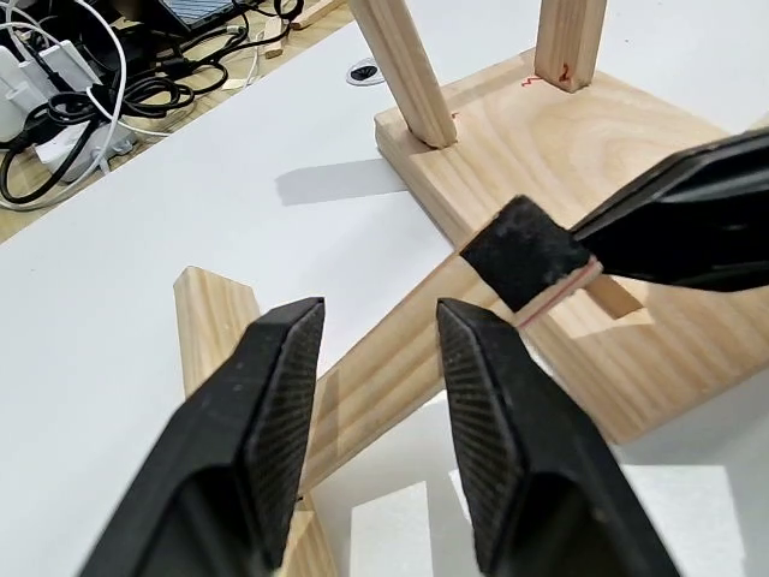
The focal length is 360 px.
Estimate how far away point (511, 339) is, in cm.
7.4
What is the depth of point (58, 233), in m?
0.32
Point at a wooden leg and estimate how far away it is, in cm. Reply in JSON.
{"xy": [386, 23], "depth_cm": 18.7}
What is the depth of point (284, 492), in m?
0.07
